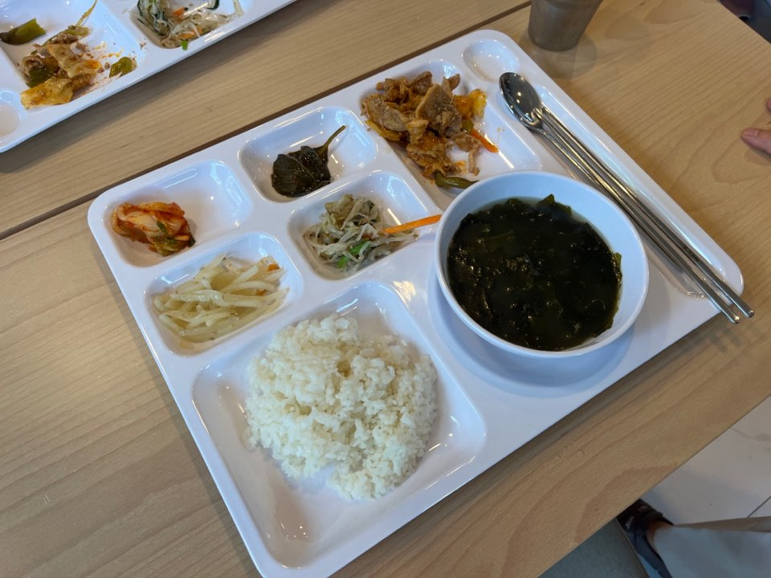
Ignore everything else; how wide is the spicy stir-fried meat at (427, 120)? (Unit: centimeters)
8.7 cm
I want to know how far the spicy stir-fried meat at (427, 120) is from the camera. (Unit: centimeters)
48.3 cm
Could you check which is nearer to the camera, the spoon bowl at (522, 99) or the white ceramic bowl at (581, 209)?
the white ceramic bowl
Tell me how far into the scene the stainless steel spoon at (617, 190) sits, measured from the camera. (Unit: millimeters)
456 mm
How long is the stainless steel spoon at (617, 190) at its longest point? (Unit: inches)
9.3 in
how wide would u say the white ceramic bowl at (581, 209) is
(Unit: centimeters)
12.9 cm
